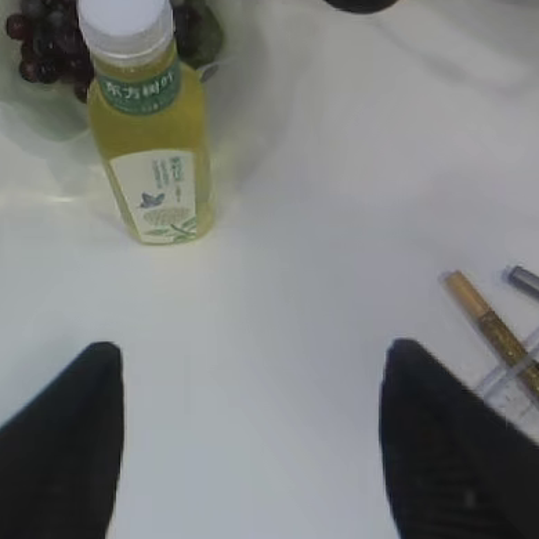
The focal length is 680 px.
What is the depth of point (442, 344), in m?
0.434
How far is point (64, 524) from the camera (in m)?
0.084
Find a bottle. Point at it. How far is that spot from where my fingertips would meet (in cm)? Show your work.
Where the fingertips would meet: pixel (253, 387), depth ≈ 12.0 cm
Bottle: pixel (147, 109), depth ≈ 32.9 cm
Forward = object depth - fingertip depth = 32.9 - 12.0 = 20.9 cm
Right of the fingertips ≈ -4.8 cm
Down from the fingertips ≈ -7.9 cm
Straight-line distance = √(forward² + right² + down²) = √(20.9² + (-4.8)² + (-7.9)²) = 22.9 cm
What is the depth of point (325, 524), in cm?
38.8
